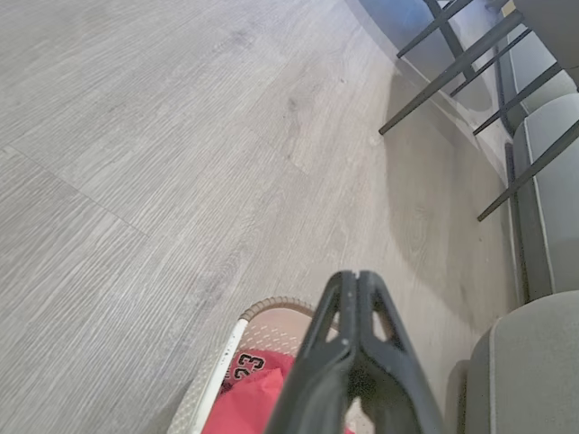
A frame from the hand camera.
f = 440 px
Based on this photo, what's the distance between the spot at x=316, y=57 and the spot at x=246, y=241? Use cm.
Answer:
61.4 cm
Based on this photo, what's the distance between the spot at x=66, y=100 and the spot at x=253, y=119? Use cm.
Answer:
29.9 cm
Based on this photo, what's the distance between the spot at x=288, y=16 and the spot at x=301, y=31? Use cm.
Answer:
4.9 cm
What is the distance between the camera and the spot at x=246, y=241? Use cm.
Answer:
68.0 cm
